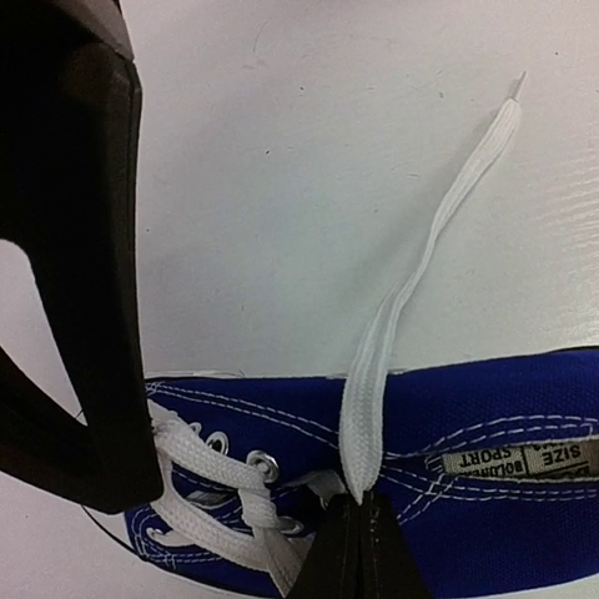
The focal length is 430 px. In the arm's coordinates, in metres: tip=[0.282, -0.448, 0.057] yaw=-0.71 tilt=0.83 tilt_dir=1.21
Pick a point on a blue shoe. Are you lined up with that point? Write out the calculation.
Blue shoe: pixel (537, 471)
Going straight down, the gripper lands at: (416, 482)
Error right in the picture ≈ 0.041 m
Error up in the picture ≈ 0.006 m
Picture right, in the arm's axes = (cos(yaw), sin(yaw)) = (cos(-0.71), sin(-0.71)) = (0.758, -0.652)
Picture up, in the arm's axes = (-sin(yaw), cos(yaw)) = (0.652, 0.758)
Move = error right * picture right + error up * picture up = 0.041 * (0.758, -0.652) + 0.006 * (0.652, 0.758) = (0.035, -0.022) m
New position = tip + move = (0.282, -0.448) + (0.035, -0.022) = (0.317, -0.470) m
Length of the move = sqrt(0.035^2 + (-0.022)^2) = 0.041 m
Lined up (within 0.02 m)? 0.041 >= 0.02, so no
